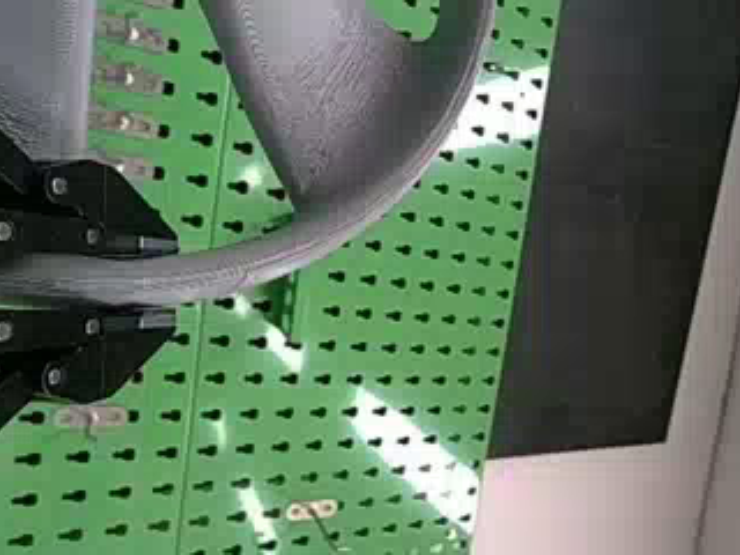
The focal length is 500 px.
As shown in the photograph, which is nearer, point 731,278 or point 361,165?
point 361,165

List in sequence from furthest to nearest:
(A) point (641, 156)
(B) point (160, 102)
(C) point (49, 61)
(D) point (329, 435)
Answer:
1. (A) point (641, 156)
2. (D) point (329, 435)
3. (B) point (160, 102)
4. (C) point (49, 61)

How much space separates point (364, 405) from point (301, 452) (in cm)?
11.1

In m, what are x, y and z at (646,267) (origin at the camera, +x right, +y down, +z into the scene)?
(0.597, -0.022, 1.068)

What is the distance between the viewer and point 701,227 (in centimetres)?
112.4

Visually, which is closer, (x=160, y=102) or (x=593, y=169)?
(x=160, y=102)

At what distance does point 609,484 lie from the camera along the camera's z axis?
114.2 centimetres

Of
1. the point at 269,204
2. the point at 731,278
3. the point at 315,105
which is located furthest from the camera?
the point at 731,278

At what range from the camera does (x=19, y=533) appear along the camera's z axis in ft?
1.90

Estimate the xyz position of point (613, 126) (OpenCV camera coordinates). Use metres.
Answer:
(0.480, -0.298, 0.975)

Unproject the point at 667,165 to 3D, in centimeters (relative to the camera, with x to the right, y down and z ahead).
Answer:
(63.2, -23.9, 105.0)

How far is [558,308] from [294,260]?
922mm

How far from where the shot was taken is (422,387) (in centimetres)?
78.4

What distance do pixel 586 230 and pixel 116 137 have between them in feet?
2.71

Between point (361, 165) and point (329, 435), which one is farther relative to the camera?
point (329, 435)

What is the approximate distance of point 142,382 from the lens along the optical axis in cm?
61.4

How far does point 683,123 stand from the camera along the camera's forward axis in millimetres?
1051

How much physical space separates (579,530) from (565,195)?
0.76 metres

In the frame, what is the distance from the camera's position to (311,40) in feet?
0.56

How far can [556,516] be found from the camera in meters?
1.08

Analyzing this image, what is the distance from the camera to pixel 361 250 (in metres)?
0.71

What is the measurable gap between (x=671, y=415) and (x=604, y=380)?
303 millimetres

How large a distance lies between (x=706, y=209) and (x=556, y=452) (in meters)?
0.65
